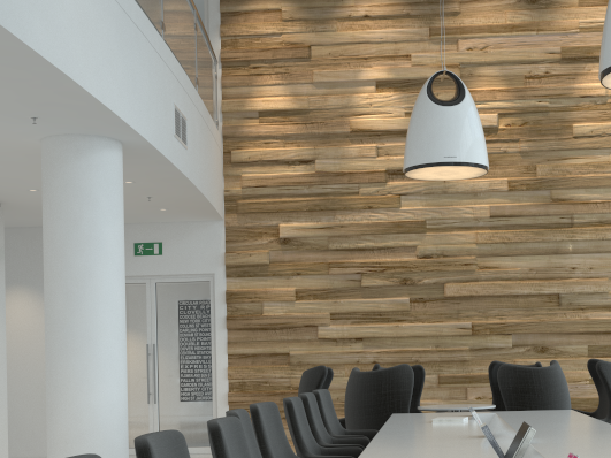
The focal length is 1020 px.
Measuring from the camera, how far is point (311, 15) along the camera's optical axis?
45.6ft

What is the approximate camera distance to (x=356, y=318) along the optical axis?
13347 mm

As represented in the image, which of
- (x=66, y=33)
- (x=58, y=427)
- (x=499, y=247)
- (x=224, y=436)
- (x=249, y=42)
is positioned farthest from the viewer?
(x=249, y=42)

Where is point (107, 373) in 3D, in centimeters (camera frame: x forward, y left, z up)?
(852, 163, -119)

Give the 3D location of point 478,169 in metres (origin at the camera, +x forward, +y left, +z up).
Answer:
(10.31, -1.74, 0.60)

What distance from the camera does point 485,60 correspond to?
530 inches

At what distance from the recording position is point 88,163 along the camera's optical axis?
28.5 feet

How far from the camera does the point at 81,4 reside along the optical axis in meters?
7.37

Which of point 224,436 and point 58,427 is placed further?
point 58,427

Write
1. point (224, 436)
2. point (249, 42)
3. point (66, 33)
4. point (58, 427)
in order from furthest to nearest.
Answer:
point (249, 42)
point (58, 427)
point (66, 33)
point (224, 436)

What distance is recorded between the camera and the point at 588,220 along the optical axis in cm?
1298

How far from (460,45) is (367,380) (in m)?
6.06

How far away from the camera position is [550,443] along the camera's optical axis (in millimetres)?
5081

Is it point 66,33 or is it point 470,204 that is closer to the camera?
point 66,33

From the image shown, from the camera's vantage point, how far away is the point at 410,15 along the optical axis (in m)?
13.7

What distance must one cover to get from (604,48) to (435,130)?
3318 mm

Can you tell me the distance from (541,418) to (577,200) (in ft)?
20.9

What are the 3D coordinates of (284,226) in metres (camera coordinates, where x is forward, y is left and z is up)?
(13.61, 0.27, 0.03)

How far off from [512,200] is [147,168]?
5169 mm

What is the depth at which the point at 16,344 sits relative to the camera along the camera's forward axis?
1406 cm

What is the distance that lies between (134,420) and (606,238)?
6.70 meters

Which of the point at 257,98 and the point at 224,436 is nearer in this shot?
the point at 224,436

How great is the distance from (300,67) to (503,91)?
269cm
